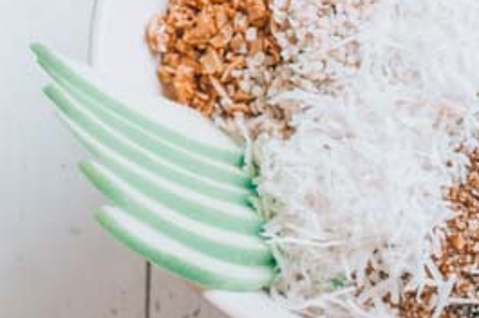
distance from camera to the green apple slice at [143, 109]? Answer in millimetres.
It's about 607 millimetres away.
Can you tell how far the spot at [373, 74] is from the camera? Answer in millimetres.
608 millimetres from the camera.
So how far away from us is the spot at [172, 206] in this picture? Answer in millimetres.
603 millimetres from the camera.
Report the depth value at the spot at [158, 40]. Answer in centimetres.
The camera is 62.4 centimetres from the spot at [158, 40].
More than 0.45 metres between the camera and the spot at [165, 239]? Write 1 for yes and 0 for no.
1
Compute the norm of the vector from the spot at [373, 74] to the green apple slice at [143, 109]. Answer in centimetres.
About 6.7 centimetres.
